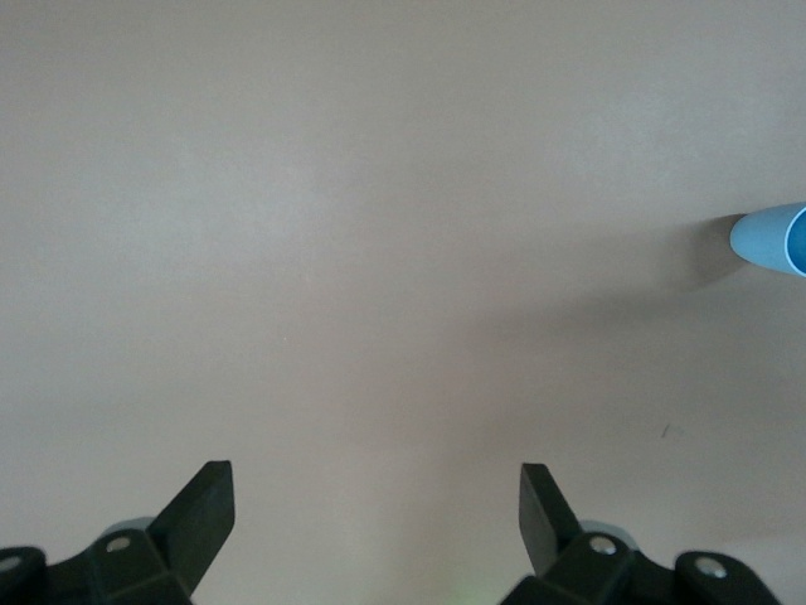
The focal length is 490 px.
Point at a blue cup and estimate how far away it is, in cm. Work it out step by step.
Location: (768, 238)
Edges: (768, 208), (768, 267)
Size in the image = 267 - 208 = 59 px
True size ≈ 6.4 cm
Depth = focal length · true size / size in the image = 490 · 6.4 / 59 = 53.2 cm
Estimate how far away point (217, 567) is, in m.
0.656
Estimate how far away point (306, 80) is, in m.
0.548
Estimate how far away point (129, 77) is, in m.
0.548
